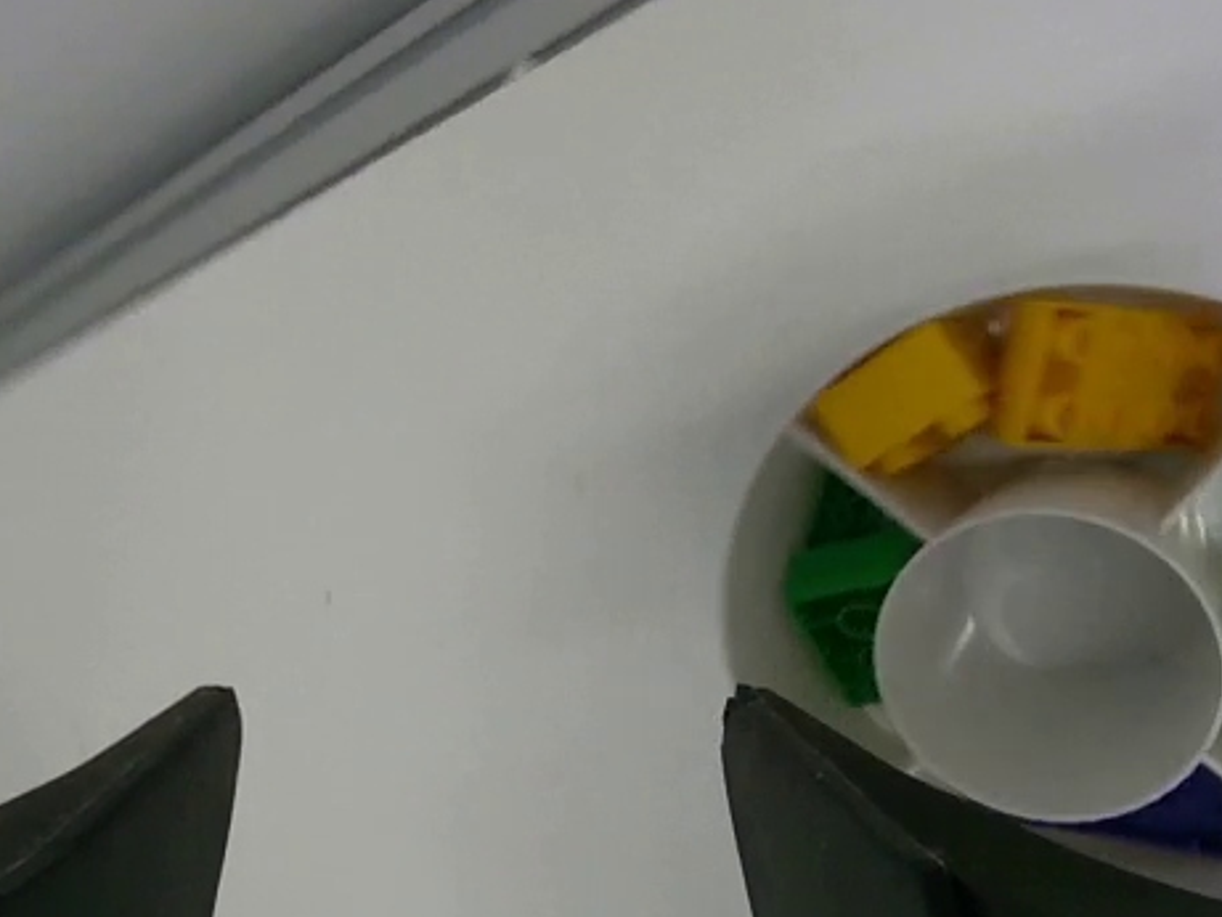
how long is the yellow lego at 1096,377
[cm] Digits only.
4.7
